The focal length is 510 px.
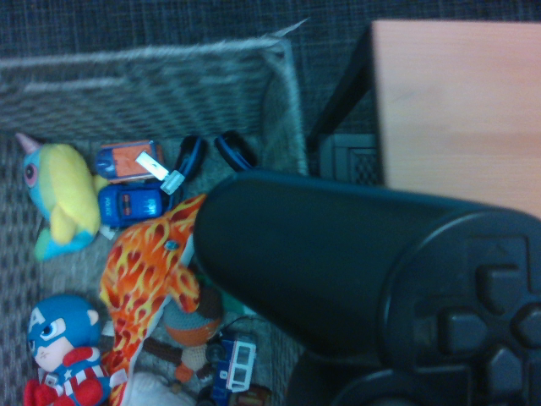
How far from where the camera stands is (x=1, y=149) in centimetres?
66.3

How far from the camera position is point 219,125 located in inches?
26.81

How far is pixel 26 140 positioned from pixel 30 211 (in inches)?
4.21

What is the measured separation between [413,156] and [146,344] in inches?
22.06

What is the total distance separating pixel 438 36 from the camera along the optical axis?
0.308m

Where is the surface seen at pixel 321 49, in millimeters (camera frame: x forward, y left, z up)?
(787, -76, 228)

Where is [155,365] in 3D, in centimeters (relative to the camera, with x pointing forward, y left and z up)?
(74.8, 16.9, -24.3)

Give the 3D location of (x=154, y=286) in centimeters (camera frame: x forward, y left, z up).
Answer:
(66.7, 15.2, -11.4)

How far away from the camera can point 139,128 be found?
679 mm

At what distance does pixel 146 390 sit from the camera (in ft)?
2.300

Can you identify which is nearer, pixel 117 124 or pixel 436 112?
pixel 436 112

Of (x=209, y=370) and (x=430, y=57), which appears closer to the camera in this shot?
(x=430, y=57)

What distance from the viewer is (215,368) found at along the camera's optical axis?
0.710m

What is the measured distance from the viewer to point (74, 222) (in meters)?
0.688

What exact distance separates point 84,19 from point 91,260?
361mm

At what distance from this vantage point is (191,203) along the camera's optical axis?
68.7 cm

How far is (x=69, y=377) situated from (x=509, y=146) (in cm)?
59.8

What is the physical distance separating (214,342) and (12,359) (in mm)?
260

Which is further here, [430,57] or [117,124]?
[117,124]

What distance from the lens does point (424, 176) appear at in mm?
300

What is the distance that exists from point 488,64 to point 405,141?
68 millimetres
